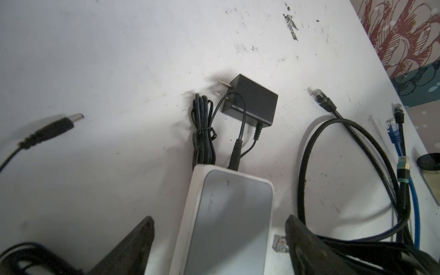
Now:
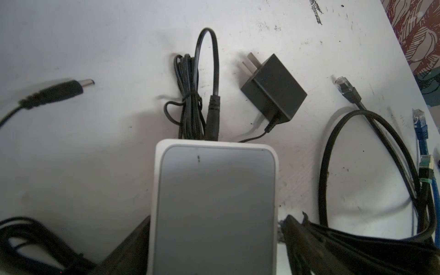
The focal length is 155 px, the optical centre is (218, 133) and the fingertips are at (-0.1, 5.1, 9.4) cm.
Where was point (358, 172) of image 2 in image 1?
[337, 177]
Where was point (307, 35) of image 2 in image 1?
[284, 52]
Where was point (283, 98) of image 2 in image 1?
[264, 114]
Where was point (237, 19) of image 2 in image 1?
[215, 44]
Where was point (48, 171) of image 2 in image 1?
[46, 199]
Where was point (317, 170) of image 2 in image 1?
[295, 178]
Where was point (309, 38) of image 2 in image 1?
[286, 55]
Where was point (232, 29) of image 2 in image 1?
[211, 54]
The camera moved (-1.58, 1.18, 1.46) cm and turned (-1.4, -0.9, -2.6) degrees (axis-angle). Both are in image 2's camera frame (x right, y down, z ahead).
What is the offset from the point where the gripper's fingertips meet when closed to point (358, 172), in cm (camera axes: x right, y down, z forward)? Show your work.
In image 1: (337, 177)
Lens distortion: small
With the camera's turn undone = (337, 177) rotated by (1.4, 0.9, 2.6) degrees = (338, 179)
Parallax in x = 338 - 358 = -20 px
Pixels from centre = 338 - 218 = 120 px
Depth = (focal length · move right - pixels from centre · move ahead) / parallax = (155 · (-1.58) - 120 · 1.46) / (-20) = (-244.9 - 175.2) / (-20) = -420.1 / (-20) = 21.0 cm
Right of the camera ≈ 19.0 cm
Down from the camera ≈ 5.0 cm
From the fingertips = (right, down, depth) - fingertips = (19.0, 5.0, 21.0) - (-0.1, 5.1, 9.4) = (19.1, -0.1, 11.6) cm
Would closing now pinch that exact spot? no
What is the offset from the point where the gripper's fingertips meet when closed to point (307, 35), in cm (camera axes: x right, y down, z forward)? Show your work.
In image 1: (284, 52)
Lens distortion: small, but non-square pixels can throw off triangulation
Depth ≈ 21.6 cm
Right of the camera ≈ 12.4 cm
Down from the camera ≈ -12.8 cm
From the fingertips = (right, down, depth) - fingertips = (12.4, -12.8, 21.6) - (-0.1, 5.1, 9.4) = (12.5, -17.9, 12.2) cm
Would closing now pinch that exact spot? no
